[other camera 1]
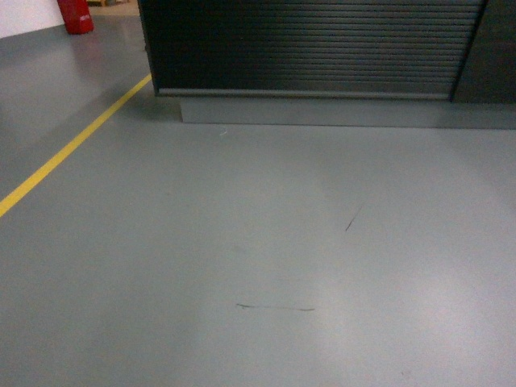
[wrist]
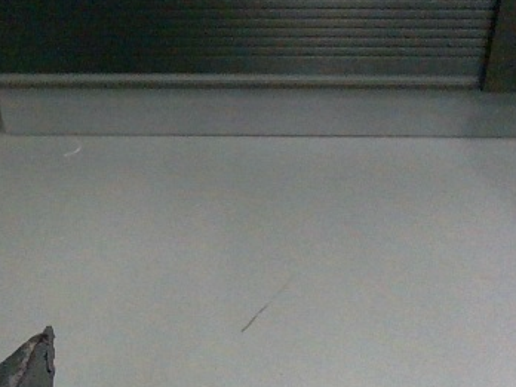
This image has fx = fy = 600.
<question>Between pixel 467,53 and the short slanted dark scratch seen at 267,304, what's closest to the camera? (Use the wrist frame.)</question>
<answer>short slanted dark scratch seen at 267,304</answer>
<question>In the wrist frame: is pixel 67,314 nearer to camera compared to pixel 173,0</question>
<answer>yes</answer>
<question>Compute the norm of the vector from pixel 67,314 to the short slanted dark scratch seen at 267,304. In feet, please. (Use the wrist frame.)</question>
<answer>1.1</answer>
